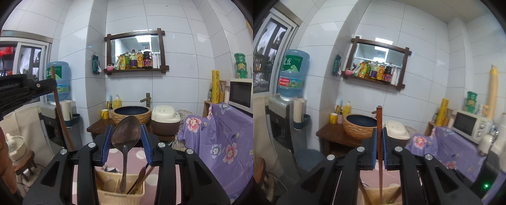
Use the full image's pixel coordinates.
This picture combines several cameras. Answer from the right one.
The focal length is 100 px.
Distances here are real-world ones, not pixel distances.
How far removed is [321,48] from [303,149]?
0.996 meters

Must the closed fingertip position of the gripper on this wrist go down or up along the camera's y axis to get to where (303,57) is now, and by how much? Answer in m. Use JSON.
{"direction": "up", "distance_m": 0.412}

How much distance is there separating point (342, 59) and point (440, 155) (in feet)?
5.004

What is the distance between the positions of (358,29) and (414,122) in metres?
1.503

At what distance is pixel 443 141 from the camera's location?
83.9 centimetres

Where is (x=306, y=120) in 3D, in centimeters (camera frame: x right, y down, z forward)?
(-60.1, 12.3, 62.0)

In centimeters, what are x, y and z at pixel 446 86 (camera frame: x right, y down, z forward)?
(101.6, -28.8, 120.0)

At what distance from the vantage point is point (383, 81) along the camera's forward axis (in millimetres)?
1045

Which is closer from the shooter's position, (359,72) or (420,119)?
(359,72)

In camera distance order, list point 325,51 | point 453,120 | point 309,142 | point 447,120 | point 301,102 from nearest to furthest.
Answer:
point 301,102 → point 325,51 → point 309,142 → point 453,120 → point 447,120

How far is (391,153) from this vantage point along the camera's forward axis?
78 mm

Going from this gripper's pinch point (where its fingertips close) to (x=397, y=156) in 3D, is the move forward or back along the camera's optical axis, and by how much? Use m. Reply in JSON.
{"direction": "back", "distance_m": 0.056}

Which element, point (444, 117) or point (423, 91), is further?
point (423, 91)

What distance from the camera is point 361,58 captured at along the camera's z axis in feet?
3.552

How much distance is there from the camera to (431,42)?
1076 millimetres

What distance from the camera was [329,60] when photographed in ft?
2.326

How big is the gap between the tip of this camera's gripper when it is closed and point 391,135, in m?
0.637

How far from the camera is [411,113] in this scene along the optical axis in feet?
4.017

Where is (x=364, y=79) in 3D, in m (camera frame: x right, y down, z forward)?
(-0.169, -0.291, 1.039)

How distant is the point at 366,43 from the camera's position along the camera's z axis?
1027mm

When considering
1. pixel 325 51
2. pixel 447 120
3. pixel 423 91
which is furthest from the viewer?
pixel 423 91

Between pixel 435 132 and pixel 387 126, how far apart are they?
2.230 feet

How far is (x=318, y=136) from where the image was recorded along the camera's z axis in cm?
70.3

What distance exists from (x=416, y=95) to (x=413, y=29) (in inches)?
39.35

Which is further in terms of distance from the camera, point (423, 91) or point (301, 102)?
point (423, 91)

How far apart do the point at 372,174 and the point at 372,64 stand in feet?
3.484

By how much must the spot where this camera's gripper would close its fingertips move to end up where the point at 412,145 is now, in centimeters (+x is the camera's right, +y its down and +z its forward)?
(29.6, 32.0, 66.4)
